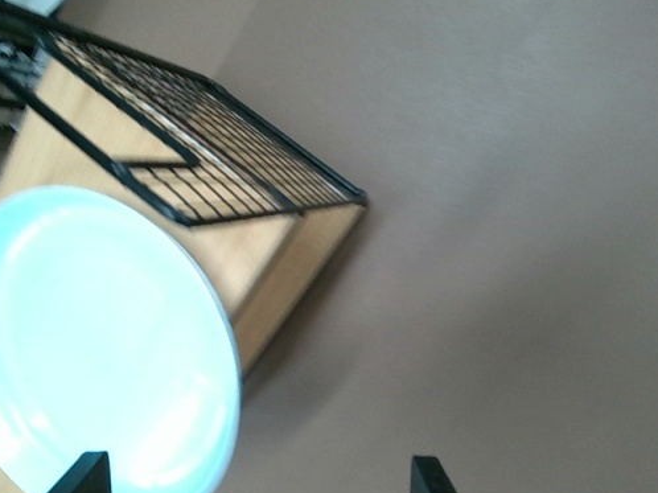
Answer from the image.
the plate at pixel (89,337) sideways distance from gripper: left: 103 mm
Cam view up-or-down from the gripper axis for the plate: up
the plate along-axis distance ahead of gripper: 118 mm
